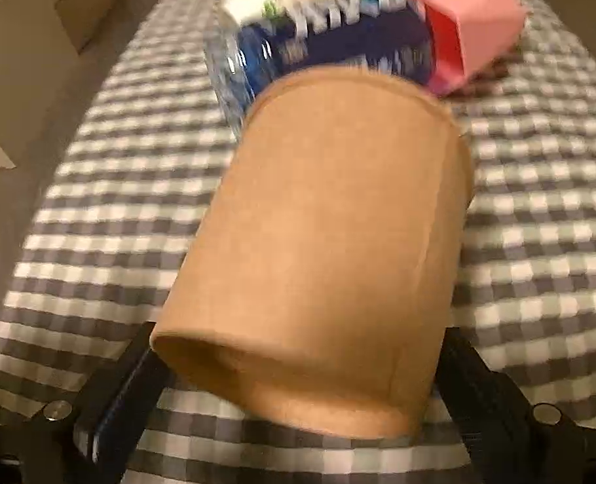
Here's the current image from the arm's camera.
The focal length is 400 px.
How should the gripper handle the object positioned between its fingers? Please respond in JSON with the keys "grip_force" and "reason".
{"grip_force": "gentle", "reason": "The object appears to have thin paper walls that could be crushed by excessive pressure."}
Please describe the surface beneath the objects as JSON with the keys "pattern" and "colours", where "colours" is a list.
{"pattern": "checked", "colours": ["black", "grey", "white"]}
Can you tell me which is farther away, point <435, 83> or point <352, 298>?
That would be point <435, 83>.
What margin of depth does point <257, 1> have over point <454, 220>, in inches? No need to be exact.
I'd say 4in.
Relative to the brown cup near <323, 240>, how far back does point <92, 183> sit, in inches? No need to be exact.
That's about 5in.
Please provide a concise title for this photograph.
Brown Paper Cup Between Gripper Fingers
